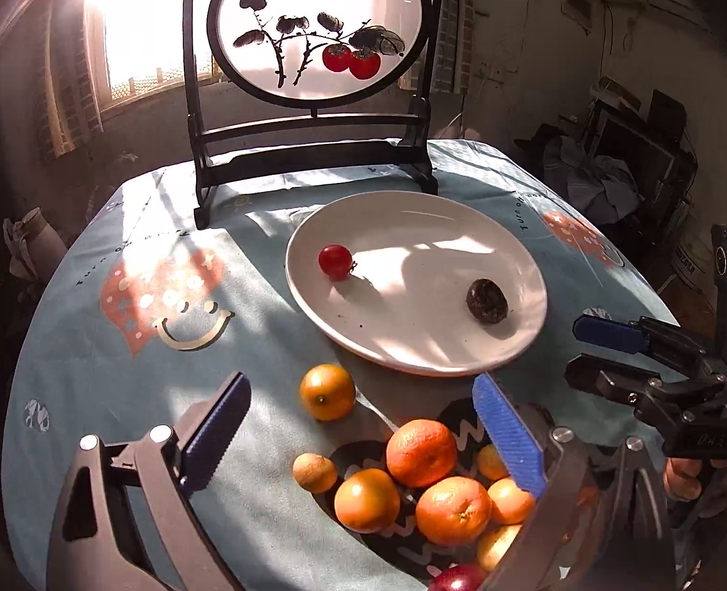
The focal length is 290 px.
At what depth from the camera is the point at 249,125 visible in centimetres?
33.3

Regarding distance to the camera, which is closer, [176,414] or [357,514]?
[357,514]

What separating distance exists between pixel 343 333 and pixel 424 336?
6.8cm

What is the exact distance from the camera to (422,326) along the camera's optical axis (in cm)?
24.6

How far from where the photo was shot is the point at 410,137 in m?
0.44

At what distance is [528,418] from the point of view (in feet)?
0.26

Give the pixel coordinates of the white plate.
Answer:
(456, 366)

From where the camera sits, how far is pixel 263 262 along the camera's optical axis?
0.29 metres

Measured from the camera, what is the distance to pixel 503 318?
0.24 m

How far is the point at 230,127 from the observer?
328 millimetres

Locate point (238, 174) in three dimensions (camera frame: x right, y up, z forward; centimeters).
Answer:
(-18.5, 17.9, 37.8)

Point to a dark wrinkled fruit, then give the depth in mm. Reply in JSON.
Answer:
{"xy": [487, 299], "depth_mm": 242}

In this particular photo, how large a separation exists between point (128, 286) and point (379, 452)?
29.8cm

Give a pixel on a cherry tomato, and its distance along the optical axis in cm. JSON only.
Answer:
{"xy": [335, 261], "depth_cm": 26.4}

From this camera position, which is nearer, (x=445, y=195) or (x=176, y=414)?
(x=176, y=414)

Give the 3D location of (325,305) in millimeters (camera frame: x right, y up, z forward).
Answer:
(-33, -9, 249)

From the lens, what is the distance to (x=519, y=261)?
0.960 feet

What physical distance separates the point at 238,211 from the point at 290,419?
0.29 m

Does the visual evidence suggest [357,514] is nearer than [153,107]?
Yes

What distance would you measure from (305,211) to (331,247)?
0.12 m

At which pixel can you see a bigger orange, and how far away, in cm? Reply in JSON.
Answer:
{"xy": [420, 453], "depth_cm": 14.9}

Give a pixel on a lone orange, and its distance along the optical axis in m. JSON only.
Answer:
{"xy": [326, 392], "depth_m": 0.170}
